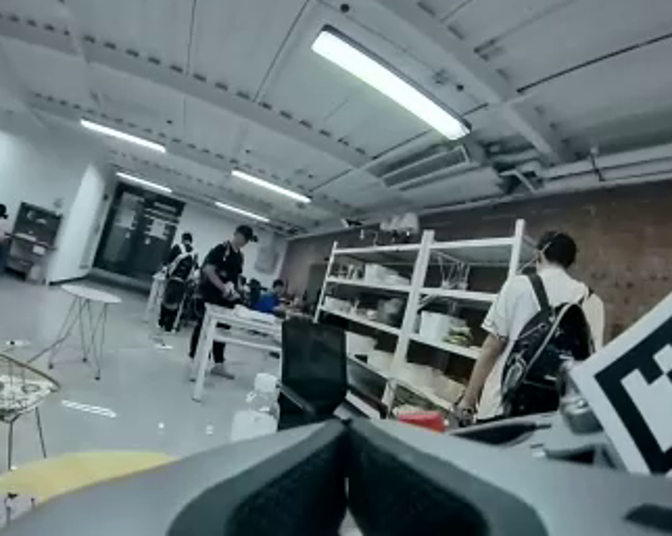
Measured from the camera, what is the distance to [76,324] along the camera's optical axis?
3.110 metres

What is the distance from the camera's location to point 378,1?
1416 millimetres

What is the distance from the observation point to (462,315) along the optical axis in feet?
10.266

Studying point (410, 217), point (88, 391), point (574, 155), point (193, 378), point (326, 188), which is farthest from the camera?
point (326, 188)

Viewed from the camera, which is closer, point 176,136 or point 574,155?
point 574,155

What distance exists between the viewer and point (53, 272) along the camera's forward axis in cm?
413.2

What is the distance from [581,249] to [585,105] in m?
1.140

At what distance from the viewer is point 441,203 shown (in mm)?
3814

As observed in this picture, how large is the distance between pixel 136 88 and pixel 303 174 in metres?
2.548

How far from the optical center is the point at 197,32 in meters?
2.134

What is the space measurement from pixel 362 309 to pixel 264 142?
99.31 inches

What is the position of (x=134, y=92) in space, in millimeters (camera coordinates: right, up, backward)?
(-2470, 2154, -3184)

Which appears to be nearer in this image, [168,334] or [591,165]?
[591,165]

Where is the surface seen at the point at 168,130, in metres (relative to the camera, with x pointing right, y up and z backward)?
(-2.480, 2.038, -4.113)

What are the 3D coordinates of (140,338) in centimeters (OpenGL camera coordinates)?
(-244.7, -89.4, -354.0)

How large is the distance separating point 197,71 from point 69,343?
118.37 inches

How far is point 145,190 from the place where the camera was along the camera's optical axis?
477.6cm

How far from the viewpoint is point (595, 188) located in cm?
218.5

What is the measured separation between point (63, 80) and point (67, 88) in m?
0.262

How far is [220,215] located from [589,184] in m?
5.193

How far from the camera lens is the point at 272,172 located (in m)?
4.862

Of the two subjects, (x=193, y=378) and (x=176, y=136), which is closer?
(x=193, y=378)

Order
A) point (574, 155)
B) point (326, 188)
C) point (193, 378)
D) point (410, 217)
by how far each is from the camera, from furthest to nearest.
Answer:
point (326, 188), point (410, 217), point (193, 378), point (574, 155)
